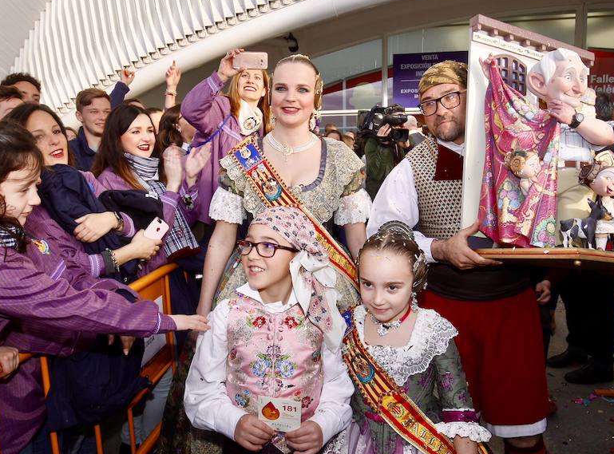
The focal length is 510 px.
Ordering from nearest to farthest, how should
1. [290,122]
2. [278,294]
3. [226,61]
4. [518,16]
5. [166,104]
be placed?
[278,294], [290,122], [226,61], [166,104], [518,16]

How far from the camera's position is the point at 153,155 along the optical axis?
3.27 m

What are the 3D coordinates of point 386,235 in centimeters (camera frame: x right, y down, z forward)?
(25, 3, 160)

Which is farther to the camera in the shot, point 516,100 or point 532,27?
point 532,27

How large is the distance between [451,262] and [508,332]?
1.14 feet

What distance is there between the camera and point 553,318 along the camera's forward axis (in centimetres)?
414

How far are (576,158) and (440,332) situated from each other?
746mm

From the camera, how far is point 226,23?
21.0 ft

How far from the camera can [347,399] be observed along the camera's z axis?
5.45ft

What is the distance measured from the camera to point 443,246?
1867 millimetres

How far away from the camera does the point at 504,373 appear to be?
1901mm

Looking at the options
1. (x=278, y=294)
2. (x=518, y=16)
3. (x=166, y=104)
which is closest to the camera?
(x=278, y=294)

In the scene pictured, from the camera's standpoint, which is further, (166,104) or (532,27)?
(532,27)

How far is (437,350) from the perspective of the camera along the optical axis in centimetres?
160

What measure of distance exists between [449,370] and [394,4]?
24.7ft

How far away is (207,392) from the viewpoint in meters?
1.61

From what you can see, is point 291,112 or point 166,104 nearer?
point 291,112

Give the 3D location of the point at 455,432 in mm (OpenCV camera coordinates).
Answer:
(443, 614, 1540)

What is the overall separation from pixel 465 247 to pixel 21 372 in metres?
1.57

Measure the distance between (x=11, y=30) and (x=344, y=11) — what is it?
449 cm

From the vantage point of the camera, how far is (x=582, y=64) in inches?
65.1

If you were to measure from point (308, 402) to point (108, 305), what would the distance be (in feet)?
2.27

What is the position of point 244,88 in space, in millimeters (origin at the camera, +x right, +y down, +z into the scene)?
(-351, -783, 2854)
